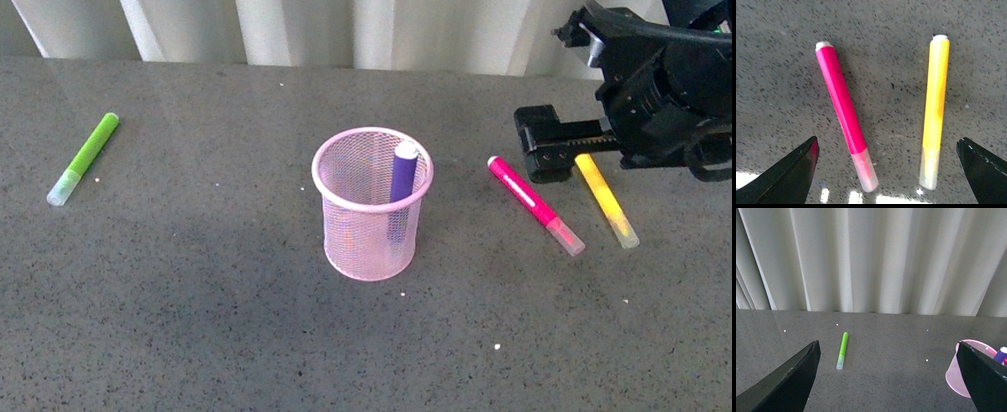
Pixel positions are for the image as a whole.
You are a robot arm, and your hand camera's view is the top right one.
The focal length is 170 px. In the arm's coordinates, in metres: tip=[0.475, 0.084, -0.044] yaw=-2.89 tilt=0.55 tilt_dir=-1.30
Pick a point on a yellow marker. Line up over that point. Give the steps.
Yellow marker: at (935, 106)
Spot straight below the gripper: (880, 130)
Offset right in the picture ≈ 0.043 m
Offset up in the picture ≈ 0.023 m
Picture right, in the arm's axes = (cos(yaw), sin(yaw)) = (cos(-2.89), sin(-2.89)) = (-0.969, -0.249)
Picture up, in the arm's axes = (-sin(yaw), cos(yaw)) = (0.249, -0.969)
Move = offset right × picture right + offset up × picture up = 0.043 × (-0.969, -0.249) + 0.023 × (0.249, -0.969) = (-0.036, -0.033) m
New position = tip + move = (0.475, 0.084) + (-0.036, -0.033) = (0.439, 0.051) m
Distance to move = √((-0.036)² + (-0.033)²) = 0.049 m
Lined up before moving (within 0.02 m)? 0.049 ≥ 0.02, so no
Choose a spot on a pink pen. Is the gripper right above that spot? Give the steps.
Pink pen: at (844, 123)
Spot straight below the gripper: (880, 130)
Offset right in the picture ≈ -0.031 m
Offset up in the picture ≈ 0.007 m
Picture right, in the arm's axes = (cos(yaw), sin(yaw)) = (cos(-2.89), sin(-2.89)) = (-0.969, -0.249)
Picture up, in the arm's axes = (-sin(yaw), cos(yaw)) = (0.249, -0.969)
Move = offset right × picture right + offset up × picture up = -0.031 × (-0.969, -0.249) + 0.007 × (0.249, -0.969) = (0.032, 0.001) m
New position = tip + move = (0.475, 0.084) + (0.032, 0.001) = (0.507, 0.085) m
Distance to move = √(0.032² + 0.001²) = 0.032 m
Lined up (within 0.02 m)? 0.032 ≥ 0.02, so no
